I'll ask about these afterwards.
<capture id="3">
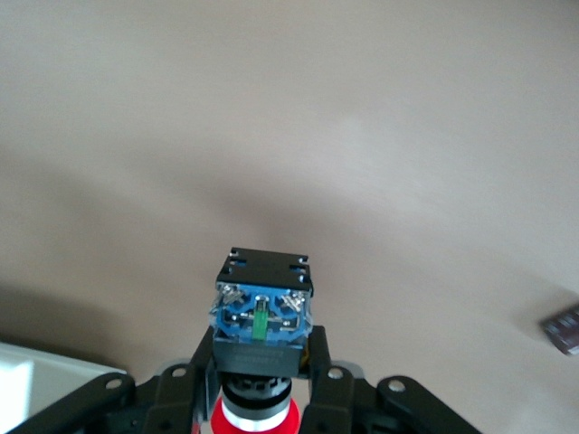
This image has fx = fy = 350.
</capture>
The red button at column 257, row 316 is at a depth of 13cm.
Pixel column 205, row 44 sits 34cm from the camera.
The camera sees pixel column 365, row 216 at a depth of 34cm.
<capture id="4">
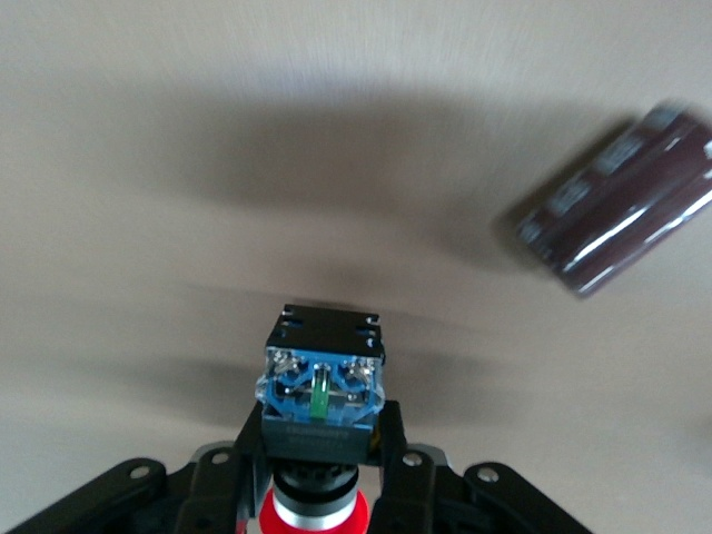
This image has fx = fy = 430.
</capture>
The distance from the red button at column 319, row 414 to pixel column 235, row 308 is 5cm.
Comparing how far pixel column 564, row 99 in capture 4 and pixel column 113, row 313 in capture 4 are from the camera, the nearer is pixel column 564, row 99 in capture 4.
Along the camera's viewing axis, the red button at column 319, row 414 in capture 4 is 13cm out.
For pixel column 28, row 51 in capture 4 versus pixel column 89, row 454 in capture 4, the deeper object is pixel column 89, row 454 in capture 4.
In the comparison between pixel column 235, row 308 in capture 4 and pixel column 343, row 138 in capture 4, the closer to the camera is pixel column 343, row 138 in capture 4.
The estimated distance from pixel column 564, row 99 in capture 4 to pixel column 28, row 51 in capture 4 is 16cm.
